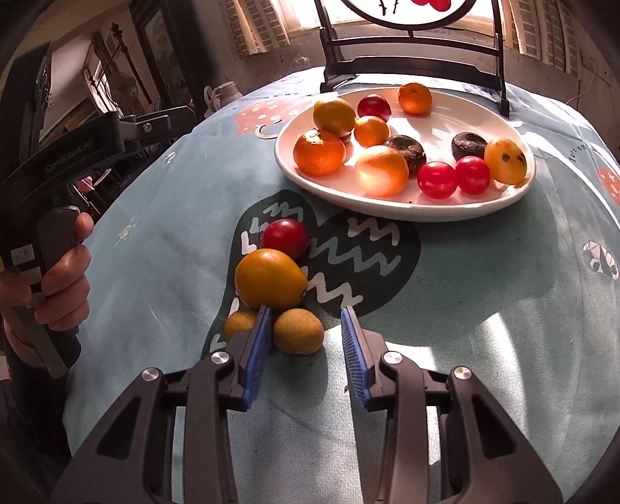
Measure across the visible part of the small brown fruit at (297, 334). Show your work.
Actual size ≈ 2.4 cm
Edges: (296, 354), (300, 308)
Size in the image = √((300 − 296)² + (354 − 308)²) = 46 px
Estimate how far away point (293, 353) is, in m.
0.119
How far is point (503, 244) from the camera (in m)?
0.123
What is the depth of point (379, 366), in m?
0.075
